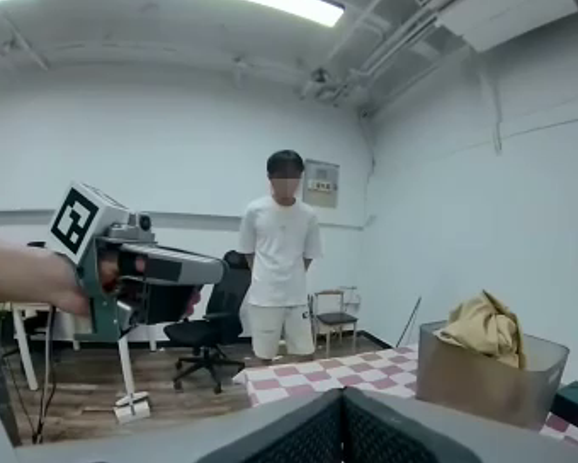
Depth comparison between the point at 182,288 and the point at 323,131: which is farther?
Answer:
the point at 323,131
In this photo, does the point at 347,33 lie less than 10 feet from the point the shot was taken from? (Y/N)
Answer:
Y
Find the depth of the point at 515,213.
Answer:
4.5 feet
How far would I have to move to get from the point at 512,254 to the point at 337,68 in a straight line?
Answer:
8.5 feet
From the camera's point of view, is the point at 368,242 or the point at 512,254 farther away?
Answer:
the point at 368,242
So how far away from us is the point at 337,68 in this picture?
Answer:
8.7 feet
